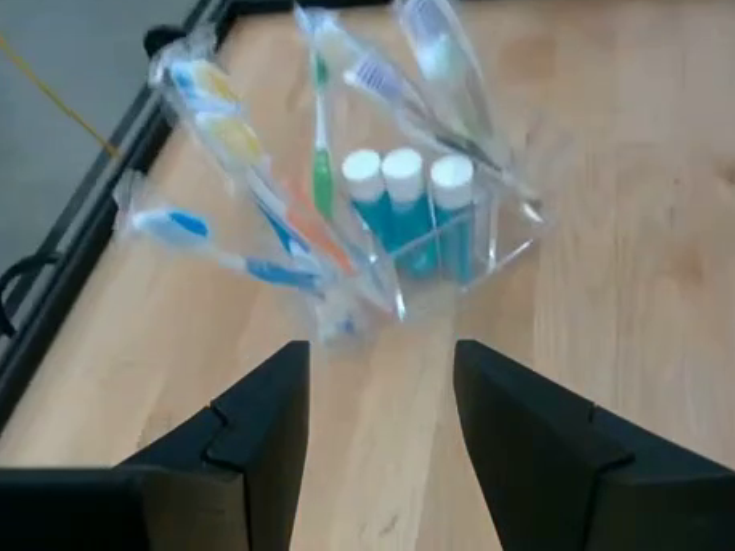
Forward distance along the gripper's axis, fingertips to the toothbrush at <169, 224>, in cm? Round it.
10
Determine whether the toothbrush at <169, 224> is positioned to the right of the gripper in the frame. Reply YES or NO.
NO
